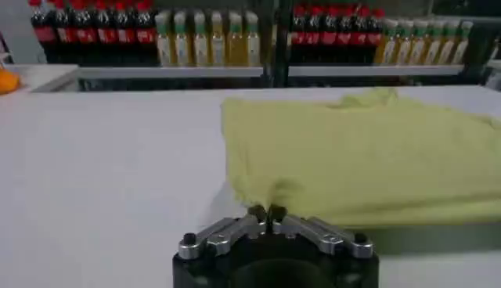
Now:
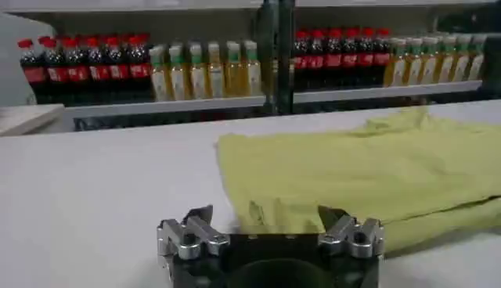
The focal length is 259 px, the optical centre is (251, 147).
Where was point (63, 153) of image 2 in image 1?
[96, 108]
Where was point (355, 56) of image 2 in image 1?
[349, 35]
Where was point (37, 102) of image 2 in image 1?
[48, 62]
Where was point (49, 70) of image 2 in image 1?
[59, 30]
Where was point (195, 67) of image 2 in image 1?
[198, 36]
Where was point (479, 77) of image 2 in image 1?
[461, 62]
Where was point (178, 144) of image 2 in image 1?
[190, 106]
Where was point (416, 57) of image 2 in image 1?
[406, 39]
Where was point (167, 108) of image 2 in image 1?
[171, 74]
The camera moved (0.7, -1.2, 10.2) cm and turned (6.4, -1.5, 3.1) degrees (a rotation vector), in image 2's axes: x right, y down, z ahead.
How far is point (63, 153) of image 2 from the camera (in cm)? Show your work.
In image 1: (96, 108)
Lens distortion: small
Without the rotation = (96, 108) rotated by (-6.4, 1.5, -3.1) degrees = (105, 146)
Parallax in x = 105 - 63 = 42 px
Pixels from centre = 105 - 251 = -146 px
Depth = (focal length × move right - pixels from centre × move ahead) / parallax = (259 × 0.7 - (-146) × 10.2) / 42 = (181.3 - (-1489.2)) / 42 = 1670.5 / 42 = 39.8 cm
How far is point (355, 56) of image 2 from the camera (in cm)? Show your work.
In image 1: (349, 35)
Lens distortion: small
Without the rotation = (349, 35) rotated by (-6.4, 1.5, -3.1) degrees = (347, 62)
Parallax in x = 347 - 355 = -8 px, too small to triangulate
Depth ≈ 104.0 cm
